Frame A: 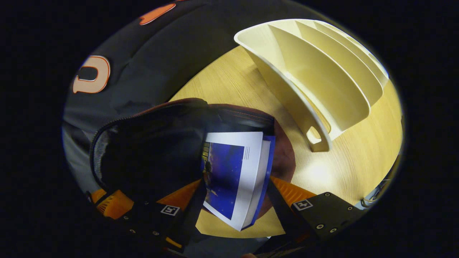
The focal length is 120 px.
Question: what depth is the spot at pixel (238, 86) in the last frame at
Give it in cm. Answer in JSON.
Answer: {"answer_cm": 32.3}

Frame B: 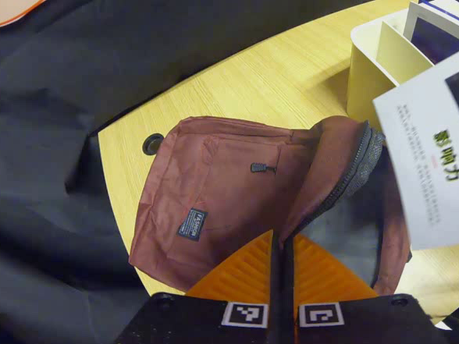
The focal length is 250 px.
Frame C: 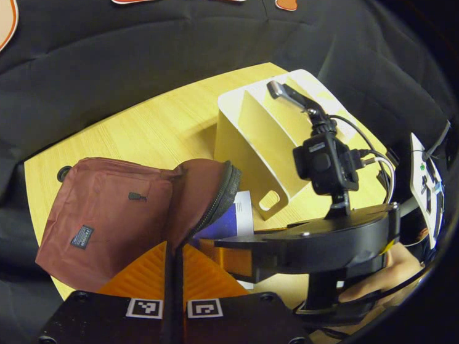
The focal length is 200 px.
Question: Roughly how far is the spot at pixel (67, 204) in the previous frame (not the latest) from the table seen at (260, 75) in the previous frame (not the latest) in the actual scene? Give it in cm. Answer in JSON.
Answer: {"answer_cm": 54.6}

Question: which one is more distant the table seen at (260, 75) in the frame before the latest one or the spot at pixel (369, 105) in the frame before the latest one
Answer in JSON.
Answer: {"answer": "table seen at (260, 75) in the frame before the latest one"}

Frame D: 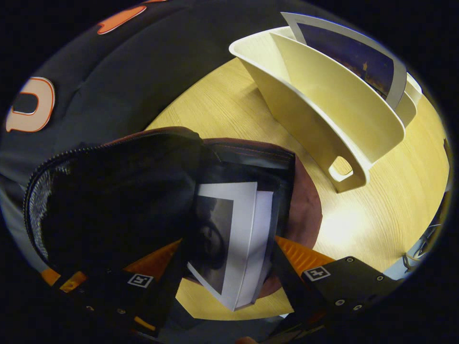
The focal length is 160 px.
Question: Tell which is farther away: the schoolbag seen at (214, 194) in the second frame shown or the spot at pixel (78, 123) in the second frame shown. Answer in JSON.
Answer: {"answer": "spot at pixel (78, 123) in the second frame shown"}

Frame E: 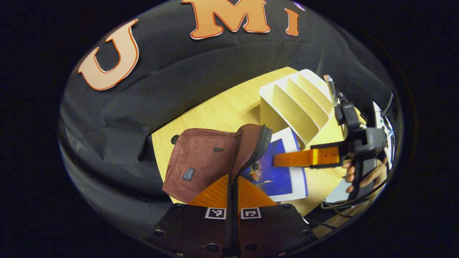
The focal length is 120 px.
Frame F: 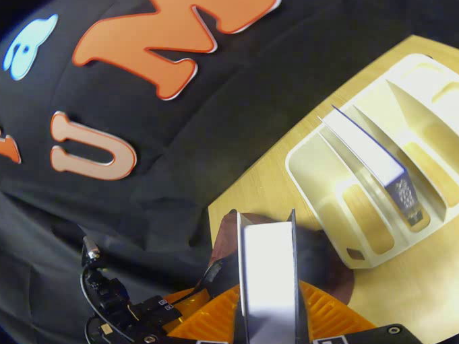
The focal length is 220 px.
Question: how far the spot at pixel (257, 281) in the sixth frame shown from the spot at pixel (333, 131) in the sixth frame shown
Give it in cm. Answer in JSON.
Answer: {"answer_cm": 23.2}

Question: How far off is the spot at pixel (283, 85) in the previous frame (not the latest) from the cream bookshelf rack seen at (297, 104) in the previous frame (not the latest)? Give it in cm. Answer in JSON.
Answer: {"answer_cm": 13.2}

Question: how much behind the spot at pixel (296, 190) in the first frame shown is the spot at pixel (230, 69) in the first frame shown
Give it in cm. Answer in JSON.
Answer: {"answer_cm": 26.7}

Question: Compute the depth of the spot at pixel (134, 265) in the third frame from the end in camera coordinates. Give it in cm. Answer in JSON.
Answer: {"answer_cm": 7.2}

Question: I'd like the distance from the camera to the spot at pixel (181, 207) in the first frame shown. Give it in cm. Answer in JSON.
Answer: {"answer_cm": 7.3}

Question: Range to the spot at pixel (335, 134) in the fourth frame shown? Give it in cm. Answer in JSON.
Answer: {"answer_cm": 10.3}

